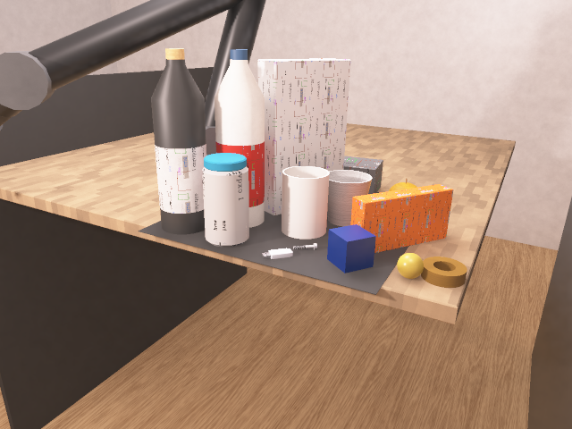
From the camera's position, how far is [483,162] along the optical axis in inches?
53.93

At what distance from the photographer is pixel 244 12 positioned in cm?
92.3

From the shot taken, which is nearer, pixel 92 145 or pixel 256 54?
pixel 92 145

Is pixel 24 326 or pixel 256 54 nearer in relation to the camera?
pixel 24 326

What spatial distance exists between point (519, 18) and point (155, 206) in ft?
8.35

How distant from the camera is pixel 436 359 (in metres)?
1.86

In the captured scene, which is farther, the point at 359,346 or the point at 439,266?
the point at 359,346

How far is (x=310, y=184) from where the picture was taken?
0.78m

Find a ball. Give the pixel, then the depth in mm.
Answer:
[410,265], 666 mm

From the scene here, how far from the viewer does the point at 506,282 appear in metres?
2.47

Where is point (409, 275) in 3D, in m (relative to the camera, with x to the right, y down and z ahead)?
(0.180, 0.089, 0.671)

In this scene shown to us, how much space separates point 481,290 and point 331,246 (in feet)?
6.38

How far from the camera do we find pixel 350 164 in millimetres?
1047

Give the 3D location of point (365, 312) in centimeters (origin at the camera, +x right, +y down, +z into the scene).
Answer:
(37.3, 46.2, 217.2)

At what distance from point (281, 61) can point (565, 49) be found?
7.900 ft

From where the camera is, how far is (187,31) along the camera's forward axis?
3.81m

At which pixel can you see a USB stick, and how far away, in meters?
(278, 254), 0.735 meters

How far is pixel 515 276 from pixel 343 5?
2.03 metres

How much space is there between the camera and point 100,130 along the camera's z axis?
4.869 ft
